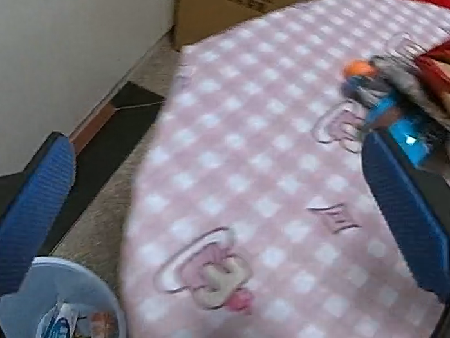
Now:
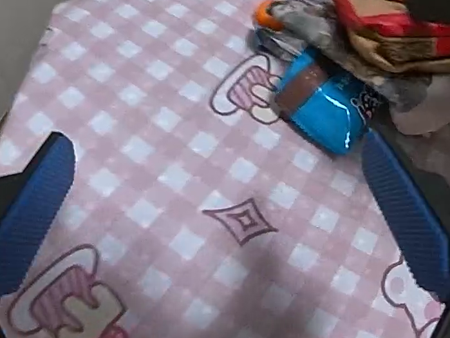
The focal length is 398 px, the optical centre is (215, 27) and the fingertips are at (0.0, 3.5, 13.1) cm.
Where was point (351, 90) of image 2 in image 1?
[419, 127]
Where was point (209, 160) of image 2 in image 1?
[313, 174]
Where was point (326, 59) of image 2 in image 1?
[409, 104]
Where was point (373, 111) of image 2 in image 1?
[434, 145]
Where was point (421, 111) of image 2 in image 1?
out of view
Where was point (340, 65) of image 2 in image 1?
[424, 110]
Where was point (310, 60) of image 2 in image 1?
[393, 104]
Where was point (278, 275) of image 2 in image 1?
[358, 258]
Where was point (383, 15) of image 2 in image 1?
out of view
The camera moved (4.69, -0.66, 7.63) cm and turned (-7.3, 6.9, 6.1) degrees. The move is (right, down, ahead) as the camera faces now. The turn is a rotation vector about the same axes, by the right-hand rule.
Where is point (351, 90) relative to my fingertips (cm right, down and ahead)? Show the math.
In image 1: (419, 127)
Lens distortion: too large to triangulate
Depth by eye: about 20.5 cm
Right of the camera: about 7.4 cm
Down from the camera: about 3.4 cm
From the fingertips = (right, down, depth) - fingertips = (7.4, 3.4, 20.5) - (0.0, 3.5, 13.1) = (7.4, -0.1, 7.4) cm
Between the fingers? no
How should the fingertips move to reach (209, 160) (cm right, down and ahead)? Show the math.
In image 1: (313, 174)
Lens distortion: too large to triangulate
Depth by eye: about 19.4 cm
Right of the camera: about -0.3 cm
Down from the camera: about 6.7 cm
From the fingertips = (right, down, depth) - fingertips = (-0.3, 6.7, 19.4) - (0.0, 3.5, 13.1) = (-0.3, 3.2, 6.3) cm
Between the fingers? no
